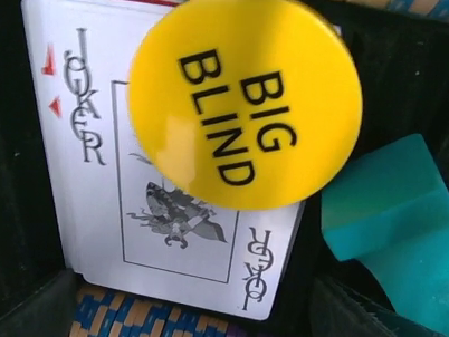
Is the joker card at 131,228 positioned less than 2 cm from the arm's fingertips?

No

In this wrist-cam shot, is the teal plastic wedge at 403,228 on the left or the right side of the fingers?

right

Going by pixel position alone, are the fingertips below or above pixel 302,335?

Above

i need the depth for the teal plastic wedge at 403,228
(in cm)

9

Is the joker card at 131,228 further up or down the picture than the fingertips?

Up

